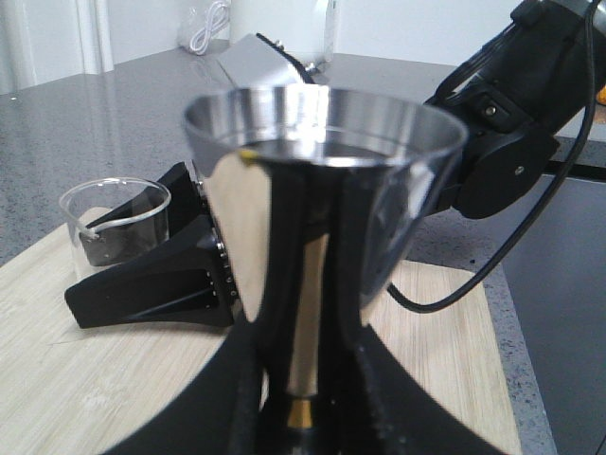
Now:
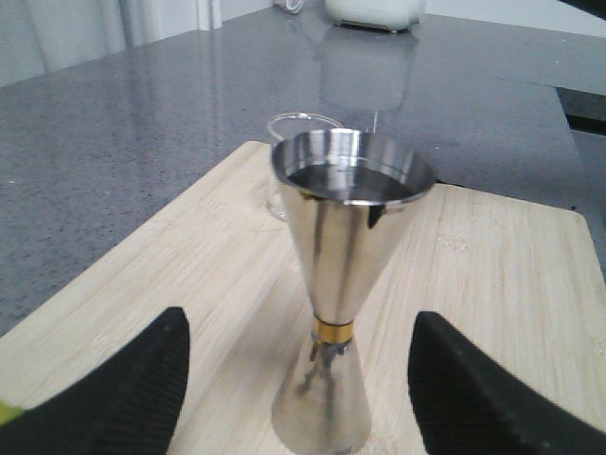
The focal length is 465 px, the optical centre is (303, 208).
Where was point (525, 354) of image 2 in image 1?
out of view
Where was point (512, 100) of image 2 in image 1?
hidden
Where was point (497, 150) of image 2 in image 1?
hidden
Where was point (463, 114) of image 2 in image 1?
hidden
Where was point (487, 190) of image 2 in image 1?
hidden
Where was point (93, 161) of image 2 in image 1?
out of view
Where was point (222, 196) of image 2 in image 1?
[22, 291]
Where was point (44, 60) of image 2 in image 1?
out of view
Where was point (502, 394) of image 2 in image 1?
on the gripper
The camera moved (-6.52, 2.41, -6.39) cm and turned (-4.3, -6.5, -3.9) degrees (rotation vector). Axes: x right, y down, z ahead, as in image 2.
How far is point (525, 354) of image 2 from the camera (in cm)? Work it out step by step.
Match in image 1: out of view, so can't triangulate
Depth ≈ 23.4 cm
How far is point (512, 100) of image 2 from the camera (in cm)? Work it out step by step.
Match in image 1: hidden, so can't triangulate
Depth ≈ 65.5 cm
